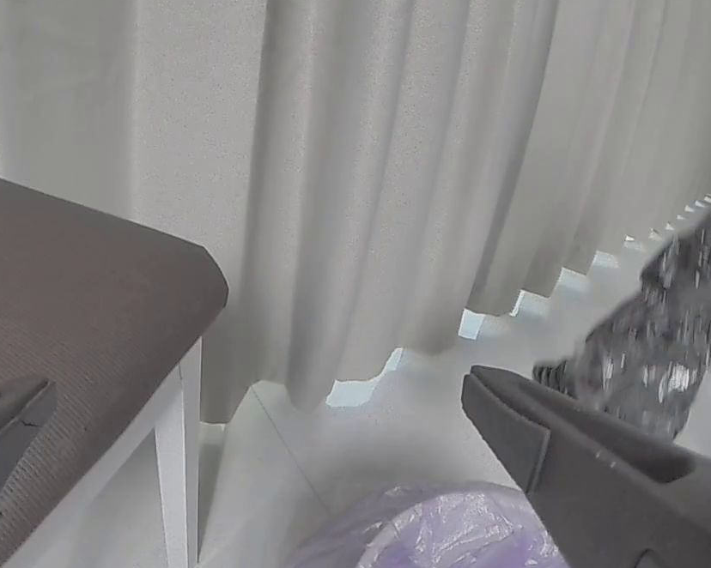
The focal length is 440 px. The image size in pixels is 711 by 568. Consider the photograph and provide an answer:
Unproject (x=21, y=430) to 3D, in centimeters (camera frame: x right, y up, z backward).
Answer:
(-6.7, -3.6, -7.9)

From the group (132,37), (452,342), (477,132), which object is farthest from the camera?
(452,342)

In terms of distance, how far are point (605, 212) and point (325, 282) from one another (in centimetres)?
85.9

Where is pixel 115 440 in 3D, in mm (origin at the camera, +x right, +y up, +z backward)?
(-89, -66, -160)

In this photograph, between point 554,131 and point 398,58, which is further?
point 554,131

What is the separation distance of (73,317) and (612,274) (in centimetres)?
143.1

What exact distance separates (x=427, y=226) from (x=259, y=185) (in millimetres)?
293

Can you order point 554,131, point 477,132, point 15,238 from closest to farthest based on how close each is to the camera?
point 15,238
point 477,132
point 554,131

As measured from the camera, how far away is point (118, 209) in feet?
1.461

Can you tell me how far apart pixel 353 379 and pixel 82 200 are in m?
0.534

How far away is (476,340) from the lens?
0.979 m

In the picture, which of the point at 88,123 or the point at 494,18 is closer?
the point at 88,123

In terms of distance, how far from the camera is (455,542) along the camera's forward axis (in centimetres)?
39.4

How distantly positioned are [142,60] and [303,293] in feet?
1.151

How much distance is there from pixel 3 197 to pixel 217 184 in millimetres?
222

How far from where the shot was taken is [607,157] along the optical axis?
1.002 metres

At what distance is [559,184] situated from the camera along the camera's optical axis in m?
0.825

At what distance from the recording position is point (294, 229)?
55.2 cm

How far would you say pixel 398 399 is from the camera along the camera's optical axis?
0.812 metres

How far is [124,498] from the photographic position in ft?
1.796

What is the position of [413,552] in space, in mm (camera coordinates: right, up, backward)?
(56, -229, -374)

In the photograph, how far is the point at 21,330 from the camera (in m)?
0.165

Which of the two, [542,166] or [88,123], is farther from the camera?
[542,166]
